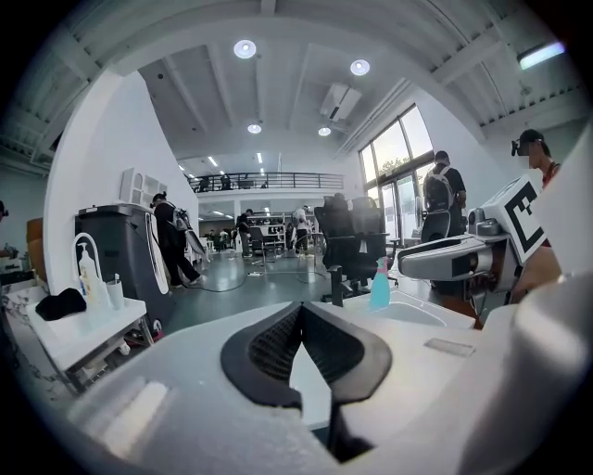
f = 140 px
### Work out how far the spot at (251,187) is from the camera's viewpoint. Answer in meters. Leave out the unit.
6.06

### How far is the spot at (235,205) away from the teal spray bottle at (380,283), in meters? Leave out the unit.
5.96

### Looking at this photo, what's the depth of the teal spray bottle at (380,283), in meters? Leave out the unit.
0.49

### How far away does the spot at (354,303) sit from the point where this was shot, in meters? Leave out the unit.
0.52

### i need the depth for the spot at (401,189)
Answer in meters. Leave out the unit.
3.82

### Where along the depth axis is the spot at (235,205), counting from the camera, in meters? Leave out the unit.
5.49

